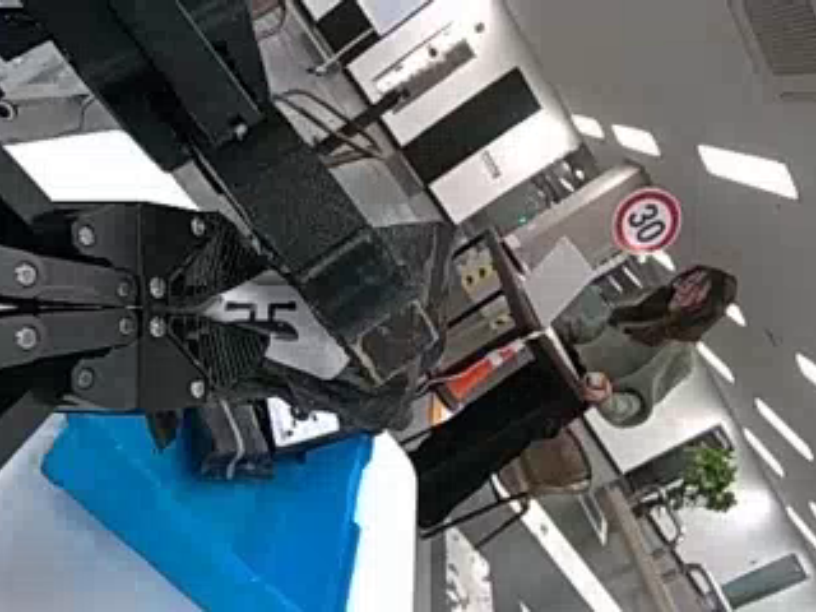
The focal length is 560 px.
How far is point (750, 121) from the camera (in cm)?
357.5
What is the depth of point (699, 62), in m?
3.73
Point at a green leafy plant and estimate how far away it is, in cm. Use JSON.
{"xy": [702, 490], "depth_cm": 677.6}
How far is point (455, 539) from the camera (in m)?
2.68
